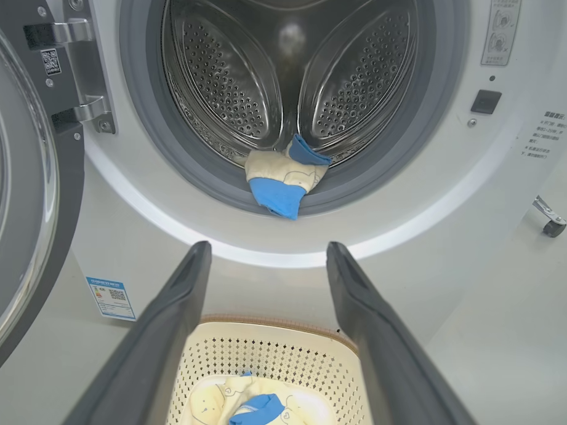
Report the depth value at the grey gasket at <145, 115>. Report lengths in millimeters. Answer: 329 millimeters
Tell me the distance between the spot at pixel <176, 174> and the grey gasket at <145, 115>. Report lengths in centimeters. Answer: 8.1 centimeters
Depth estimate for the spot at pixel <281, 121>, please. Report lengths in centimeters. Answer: 40.3 centimeters
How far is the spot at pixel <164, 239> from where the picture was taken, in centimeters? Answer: 42.3 centimeters
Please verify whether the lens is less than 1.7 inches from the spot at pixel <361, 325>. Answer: no
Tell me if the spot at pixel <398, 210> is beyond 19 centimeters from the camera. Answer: yes
